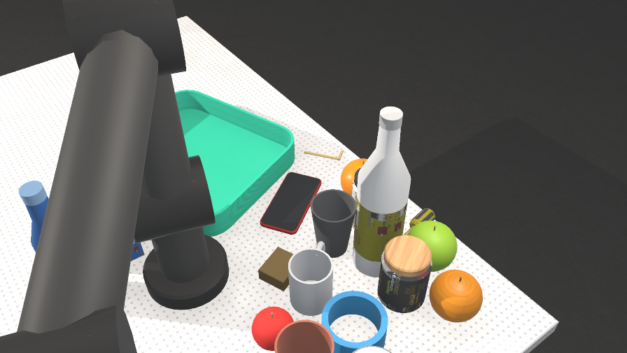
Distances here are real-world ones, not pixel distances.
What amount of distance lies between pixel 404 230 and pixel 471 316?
21.2 centimetres

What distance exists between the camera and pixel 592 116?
7.548 ft

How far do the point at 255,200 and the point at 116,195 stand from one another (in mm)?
547

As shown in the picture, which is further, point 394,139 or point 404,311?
point 404,311

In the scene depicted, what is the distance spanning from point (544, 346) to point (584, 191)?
67.4 centimetres

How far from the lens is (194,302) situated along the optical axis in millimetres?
869

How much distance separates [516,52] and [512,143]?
0.68 meters

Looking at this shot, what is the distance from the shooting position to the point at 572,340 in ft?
5.16

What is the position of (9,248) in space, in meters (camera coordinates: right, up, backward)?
(-0.516, -0.123, -0.971)

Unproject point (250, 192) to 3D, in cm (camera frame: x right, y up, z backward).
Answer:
(-11.2, -2.9, -101.9)

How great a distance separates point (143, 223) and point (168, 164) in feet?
0.30

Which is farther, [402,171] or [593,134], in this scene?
[593,134]

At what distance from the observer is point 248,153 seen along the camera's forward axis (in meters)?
1.14

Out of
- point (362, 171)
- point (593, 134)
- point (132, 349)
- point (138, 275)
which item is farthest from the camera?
point (593, 134)

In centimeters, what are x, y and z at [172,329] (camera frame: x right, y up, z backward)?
(-21.1, -22.9, -85.6)

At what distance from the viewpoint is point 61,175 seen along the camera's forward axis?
1.656 ft

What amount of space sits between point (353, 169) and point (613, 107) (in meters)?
1.79

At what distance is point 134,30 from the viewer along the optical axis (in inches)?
23.39

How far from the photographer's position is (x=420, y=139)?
2201 millimetres

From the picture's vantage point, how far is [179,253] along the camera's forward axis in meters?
0.83

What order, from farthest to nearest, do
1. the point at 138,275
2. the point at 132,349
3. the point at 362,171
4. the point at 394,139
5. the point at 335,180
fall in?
the point at 335,180 > the point at 138,275 > the point at 362,171 > the point at 394,139 > the point at 132,349

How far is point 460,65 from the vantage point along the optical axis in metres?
2.58
